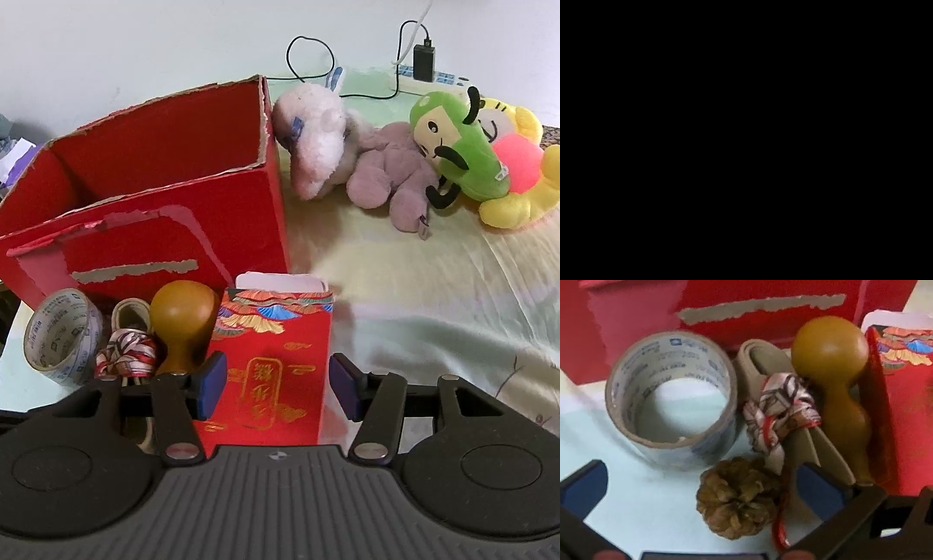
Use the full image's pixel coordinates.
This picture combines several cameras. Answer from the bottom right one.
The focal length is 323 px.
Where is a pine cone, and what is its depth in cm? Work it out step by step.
Location: (738, 497)
Edge pixels: (695, 498), (780, 498)
Span in pixels = 780 - 695 = 85 px
Actual span ≈ 5.4 cm
Depth = focal length · actual span / span in pixels = 323 · 5.4 / 85 = 20.5 cm
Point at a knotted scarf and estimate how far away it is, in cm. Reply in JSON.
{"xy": [782, 410], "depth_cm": 20.0}
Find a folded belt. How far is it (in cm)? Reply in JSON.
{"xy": [774, 376], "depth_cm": 21.1}
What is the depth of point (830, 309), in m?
0.224
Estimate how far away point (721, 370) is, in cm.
22.7
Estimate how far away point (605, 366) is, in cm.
25.3
